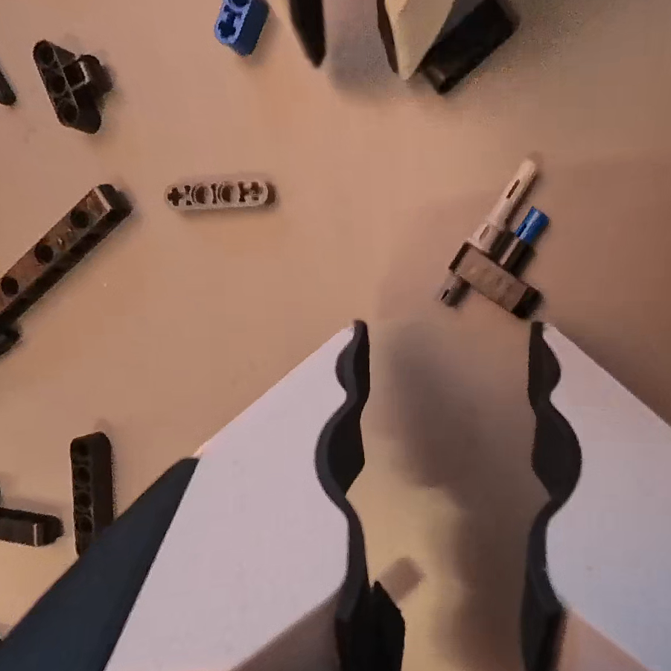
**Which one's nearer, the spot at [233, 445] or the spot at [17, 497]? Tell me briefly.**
Should be the spot at [233, 445].

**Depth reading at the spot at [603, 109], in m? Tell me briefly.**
About 0.140 m from the camera.

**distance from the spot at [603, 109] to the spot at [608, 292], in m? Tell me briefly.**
Straight line: 0.043 m.

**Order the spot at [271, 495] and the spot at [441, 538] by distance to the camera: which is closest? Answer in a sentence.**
Pretty sure it's the spot at [271, 495].

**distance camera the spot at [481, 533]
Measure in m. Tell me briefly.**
Close to 0.157 m.

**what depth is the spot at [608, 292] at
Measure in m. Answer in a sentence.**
It's roughly 0.141 m from the lens.

